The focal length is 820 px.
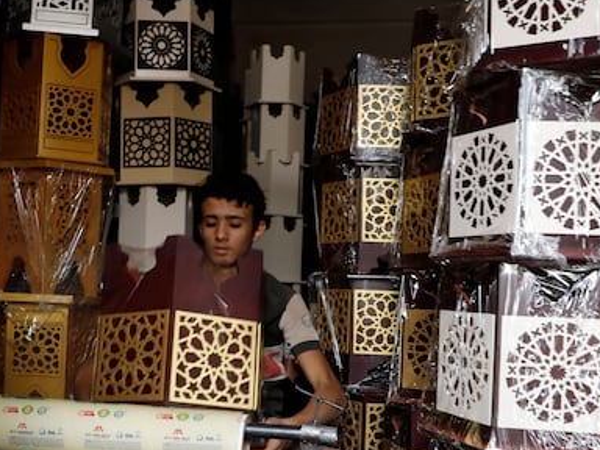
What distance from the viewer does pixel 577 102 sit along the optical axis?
160cm

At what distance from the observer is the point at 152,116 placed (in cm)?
329

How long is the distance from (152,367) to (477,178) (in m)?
0.77

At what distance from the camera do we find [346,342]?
2556mm

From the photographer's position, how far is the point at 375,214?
2.56 meters

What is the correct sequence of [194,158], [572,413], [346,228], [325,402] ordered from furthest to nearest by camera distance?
[194,158] > [346,228] > [325,402] > [572,413]

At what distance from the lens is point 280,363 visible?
243 centimetres

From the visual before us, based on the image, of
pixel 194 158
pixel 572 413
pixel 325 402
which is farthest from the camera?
pixel 194 158

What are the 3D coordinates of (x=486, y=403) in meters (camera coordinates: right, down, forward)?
(0.35, 0.34, 1.58)

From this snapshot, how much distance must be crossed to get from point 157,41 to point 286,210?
0.93 metres

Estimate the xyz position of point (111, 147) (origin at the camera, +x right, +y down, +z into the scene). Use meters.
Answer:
(-0.79, -0.33, 3.42)

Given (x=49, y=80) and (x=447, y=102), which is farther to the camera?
(x=49, y=80)

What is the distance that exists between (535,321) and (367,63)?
1.24 meters

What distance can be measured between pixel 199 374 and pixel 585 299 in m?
0.77

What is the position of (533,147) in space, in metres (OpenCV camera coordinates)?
(0.43, -0.14, 1.56)

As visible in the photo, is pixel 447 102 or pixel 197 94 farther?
pixel 197 94

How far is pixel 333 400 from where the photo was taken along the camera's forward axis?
231 cm

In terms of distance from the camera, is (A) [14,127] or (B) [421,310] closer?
(B) [421,310]

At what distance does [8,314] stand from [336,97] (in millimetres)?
1315

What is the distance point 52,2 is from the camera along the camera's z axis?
2.80m

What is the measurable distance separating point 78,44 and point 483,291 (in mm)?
1867

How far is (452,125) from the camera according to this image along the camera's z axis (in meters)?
1.79

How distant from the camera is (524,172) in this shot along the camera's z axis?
1.56 meters
